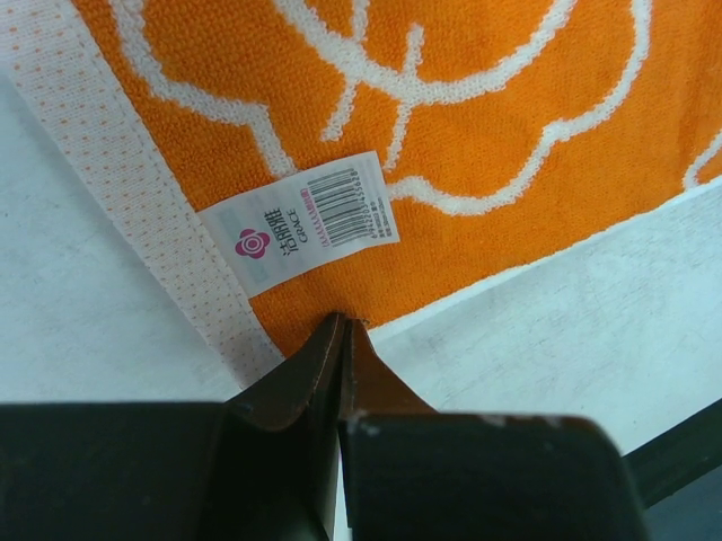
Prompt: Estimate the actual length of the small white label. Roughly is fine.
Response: 5 cm

